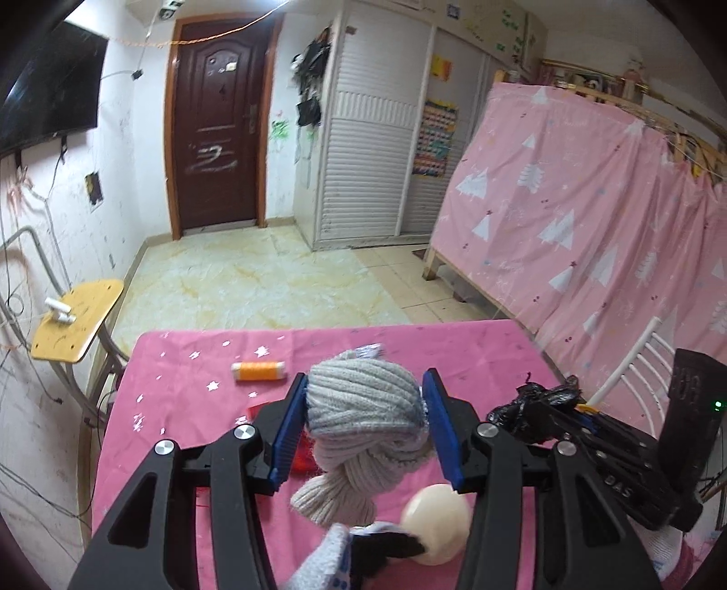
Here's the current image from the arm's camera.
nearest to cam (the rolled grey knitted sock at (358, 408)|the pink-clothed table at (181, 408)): rolled grey knitted sock
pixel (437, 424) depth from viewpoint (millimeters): 91
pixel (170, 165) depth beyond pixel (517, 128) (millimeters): 468
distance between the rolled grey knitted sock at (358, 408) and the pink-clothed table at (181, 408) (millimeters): 243
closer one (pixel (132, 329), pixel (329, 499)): pixel (329, 499)
